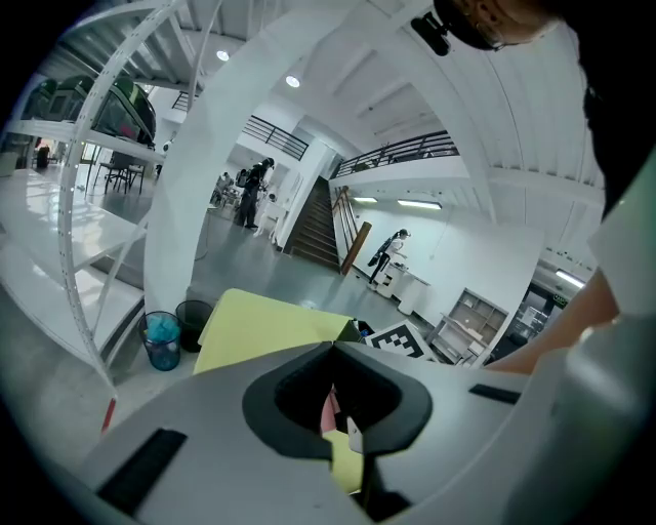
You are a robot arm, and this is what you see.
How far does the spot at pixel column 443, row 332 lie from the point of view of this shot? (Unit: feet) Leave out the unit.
7.5
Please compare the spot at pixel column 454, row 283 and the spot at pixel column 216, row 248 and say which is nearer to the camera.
spot at pixel column 216, row 248
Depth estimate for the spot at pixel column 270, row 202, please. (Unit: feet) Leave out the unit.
9.1
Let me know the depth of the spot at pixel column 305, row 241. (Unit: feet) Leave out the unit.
10.4
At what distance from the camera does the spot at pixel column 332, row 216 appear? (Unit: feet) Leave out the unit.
14.5
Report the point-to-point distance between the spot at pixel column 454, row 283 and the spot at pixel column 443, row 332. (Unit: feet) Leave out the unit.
3.1
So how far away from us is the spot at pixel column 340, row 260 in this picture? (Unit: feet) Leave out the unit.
11.7
